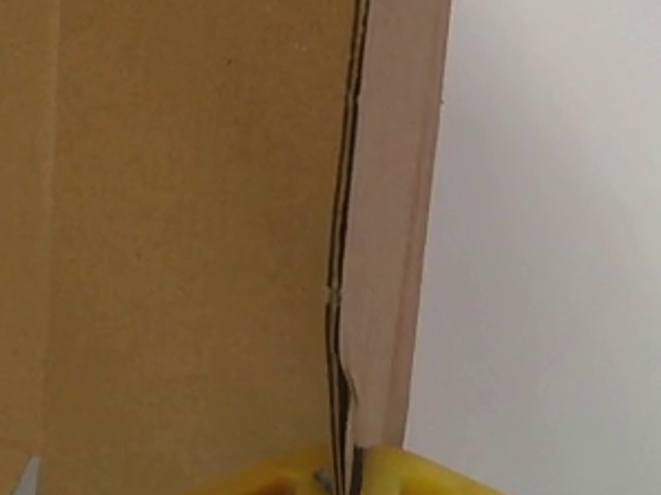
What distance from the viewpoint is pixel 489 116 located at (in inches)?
13.01

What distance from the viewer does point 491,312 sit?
0.297 metres

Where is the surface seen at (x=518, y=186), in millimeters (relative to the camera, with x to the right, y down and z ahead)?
(70, -23, 322)

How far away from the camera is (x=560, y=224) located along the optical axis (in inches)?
12.74

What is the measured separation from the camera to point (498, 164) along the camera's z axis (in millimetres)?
323

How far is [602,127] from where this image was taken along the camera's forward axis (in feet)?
1.155

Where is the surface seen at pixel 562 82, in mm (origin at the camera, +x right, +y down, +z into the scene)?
(97, -69, 353)

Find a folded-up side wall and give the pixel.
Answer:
(379, 87)

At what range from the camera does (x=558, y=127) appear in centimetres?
34.2

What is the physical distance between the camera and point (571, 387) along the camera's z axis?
0.298 m

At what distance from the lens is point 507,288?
30.3cm
